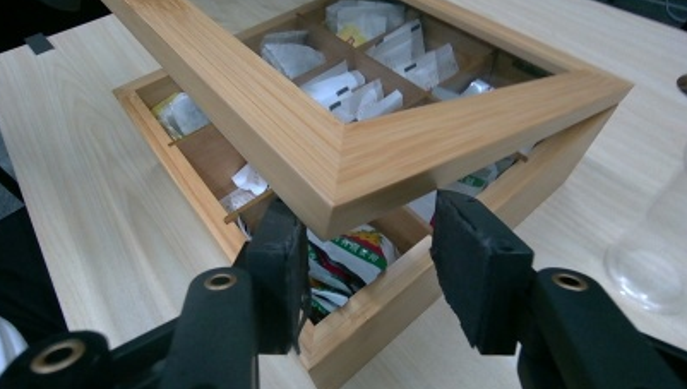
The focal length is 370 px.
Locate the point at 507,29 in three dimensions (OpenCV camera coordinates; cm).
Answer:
(11.4, -11.4, 25.8)

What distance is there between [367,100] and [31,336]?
300 millimetres

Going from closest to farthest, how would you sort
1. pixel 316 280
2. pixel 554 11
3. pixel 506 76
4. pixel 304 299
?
pixel 304 299 < pixel 316 280 < pixel 506 76 < pixel 554 11

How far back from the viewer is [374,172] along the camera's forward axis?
90mm

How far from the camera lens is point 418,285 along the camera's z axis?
169 millimetres

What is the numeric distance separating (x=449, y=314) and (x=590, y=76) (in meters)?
0.162

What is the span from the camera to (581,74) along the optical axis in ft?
0.713

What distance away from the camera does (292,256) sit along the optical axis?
0.073 meters

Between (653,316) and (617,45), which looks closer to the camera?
(653,316)

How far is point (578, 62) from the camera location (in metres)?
0.233

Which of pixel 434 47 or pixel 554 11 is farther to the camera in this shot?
pixel 554 11

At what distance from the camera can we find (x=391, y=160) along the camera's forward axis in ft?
0.311

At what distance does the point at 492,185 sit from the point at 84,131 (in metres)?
0.352

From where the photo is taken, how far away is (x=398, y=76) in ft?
0.795

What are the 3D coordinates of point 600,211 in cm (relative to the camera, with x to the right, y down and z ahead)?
(18.1, 1.2, 26.3)

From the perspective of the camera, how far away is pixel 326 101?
0.804 feet

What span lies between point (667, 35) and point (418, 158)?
0.463 m

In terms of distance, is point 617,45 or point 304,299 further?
point 617,45

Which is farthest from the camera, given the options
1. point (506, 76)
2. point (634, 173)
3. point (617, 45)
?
point (617, 45)

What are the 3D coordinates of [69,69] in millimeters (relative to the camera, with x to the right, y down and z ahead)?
(-299, -137, 399)

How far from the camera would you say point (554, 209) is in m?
0.265

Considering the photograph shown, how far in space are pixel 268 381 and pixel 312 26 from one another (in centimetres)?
24.9

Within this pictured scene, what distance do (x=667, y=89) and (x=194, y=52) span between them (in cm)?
40.5
